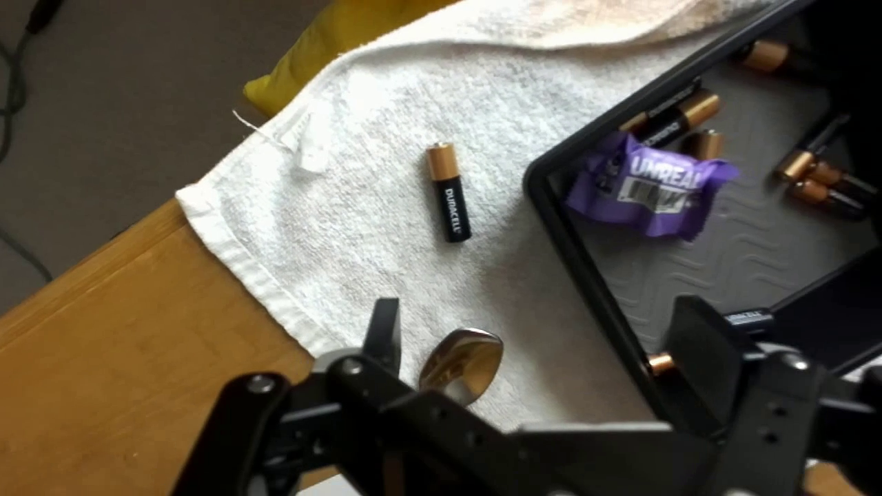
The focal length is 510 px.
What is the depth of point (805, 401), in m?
0.09
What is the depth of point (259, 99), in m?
0.56
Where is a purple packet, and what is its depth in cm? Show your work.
Location: (648, 188)
Edge pixels: (583, 169), (711, 205)
Apparent size = sqrt((711 - 583)^2 + (205 - 169)^2) = 133 px
True size ≈ 5.8 cm
Distance = focal length * true size / apparent size = 510 * 5.8 / 133 = 22.2 cm
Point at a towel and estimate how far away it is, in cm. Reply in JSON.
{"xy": [311, 211], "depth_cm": 24.7}
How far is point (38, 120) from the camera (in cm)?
96.5
